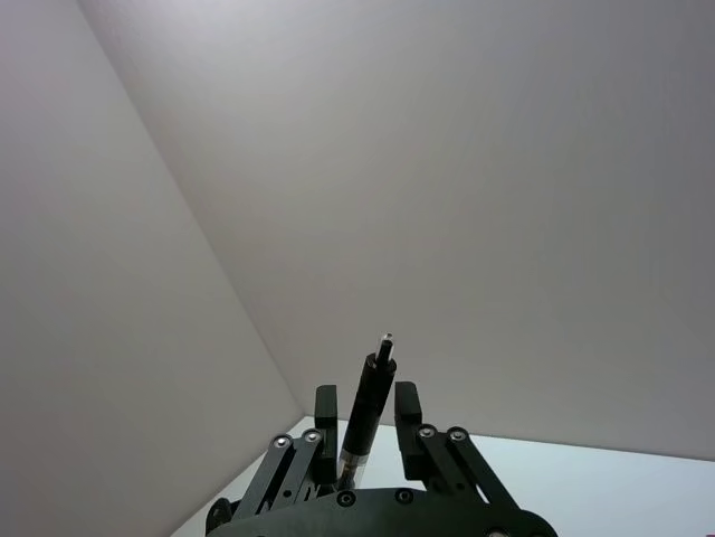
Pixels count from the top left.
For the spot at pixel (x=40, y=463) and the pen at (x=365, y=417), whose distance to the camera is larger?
the spot at pixel (x=40, y=463)

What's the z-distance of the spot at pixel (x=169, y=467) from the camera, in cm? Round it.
86 centimetres

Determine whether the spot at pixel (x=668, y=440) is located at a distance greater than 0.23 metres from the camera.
yep

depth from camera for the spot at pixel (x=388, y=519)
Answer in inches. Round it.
4 inches

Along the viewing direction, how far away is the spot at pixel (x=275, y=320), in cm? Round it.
93 centimetres

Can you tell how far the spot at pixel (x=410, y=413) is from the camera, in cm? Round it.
16 centimetres

